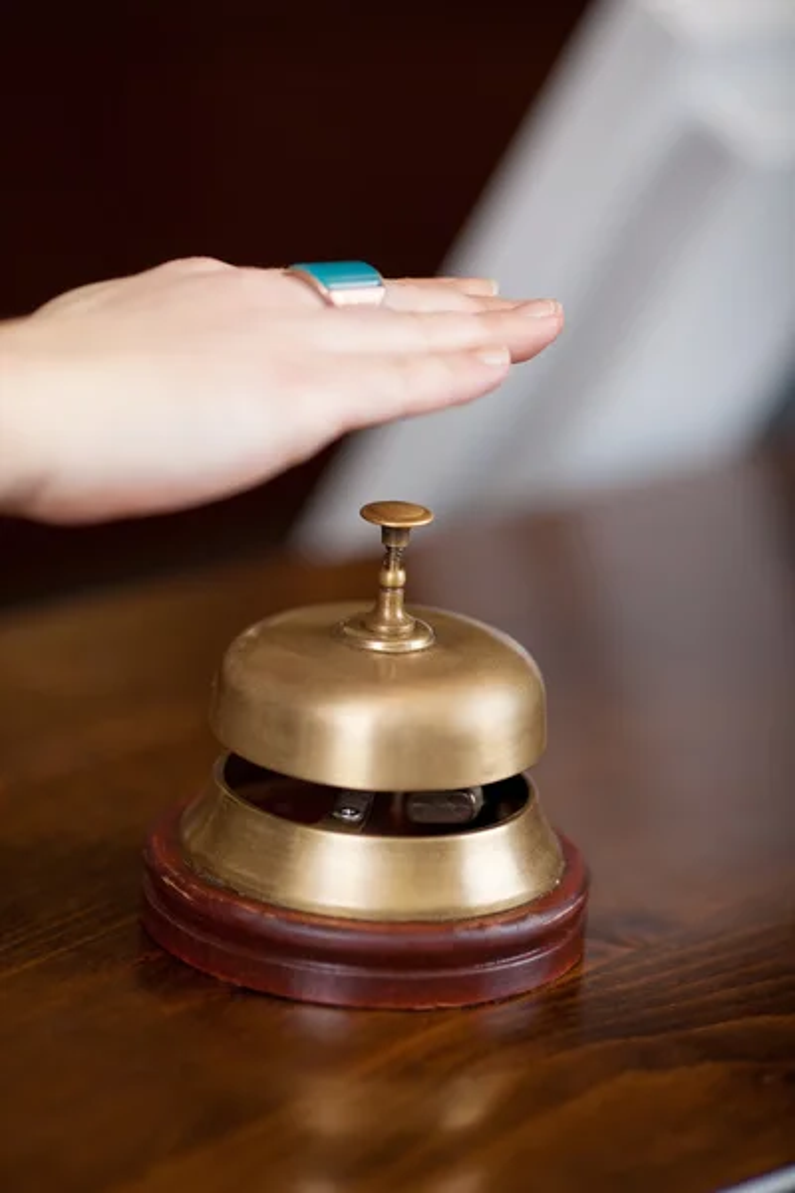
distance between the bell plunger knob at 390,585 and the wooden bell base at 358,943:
0.100 m
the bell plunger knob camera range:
0.804 m
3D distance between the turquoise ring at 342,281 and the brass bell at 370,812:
0.158 m
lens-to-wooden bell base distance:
0.775 m
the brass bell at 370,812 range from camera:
0.804 m
